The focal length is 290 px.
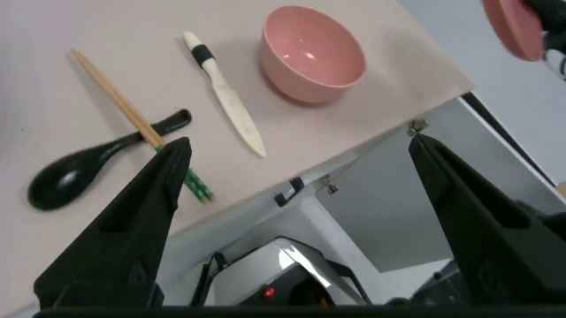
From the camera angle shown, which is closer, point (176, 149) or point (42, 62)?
point (176, 149)

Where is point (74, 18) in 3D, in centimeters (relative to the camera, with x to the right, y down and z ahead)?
(-25.6, -17.8, 35.8)

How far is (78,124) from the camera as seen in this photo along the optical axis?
297 millimetres

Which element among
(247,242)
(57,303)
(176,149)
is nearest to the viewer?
(57,303)

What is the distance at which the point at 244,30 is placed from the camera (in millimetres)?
456

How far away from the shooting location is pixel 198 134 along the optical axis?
33.9cm

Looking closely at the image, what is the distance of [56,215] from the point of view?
25.3 cm

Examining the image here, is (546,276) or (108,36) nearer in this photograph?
(546,276)

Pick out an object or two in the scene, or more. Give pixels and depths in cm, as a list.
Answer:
- spoon [65, 179]: 25.1 cm

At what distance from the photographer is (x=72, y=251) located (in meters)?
0.07

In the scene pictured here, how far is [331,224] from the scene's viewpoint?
1.22 m

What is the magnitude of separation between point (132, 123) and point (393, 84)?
1.438ft

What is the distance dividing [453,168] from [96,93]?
35.1 cm

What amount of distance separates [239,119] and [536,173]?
0.65 metres

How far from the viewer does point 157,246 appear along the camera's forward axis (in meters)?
0.10

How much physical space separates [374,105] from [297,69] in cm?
14.2

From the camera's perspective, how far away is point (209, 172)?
12.63 inches

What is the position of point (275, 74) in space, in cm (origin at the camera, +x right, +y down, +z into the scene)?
(-0.7, -11.0, 36.2)
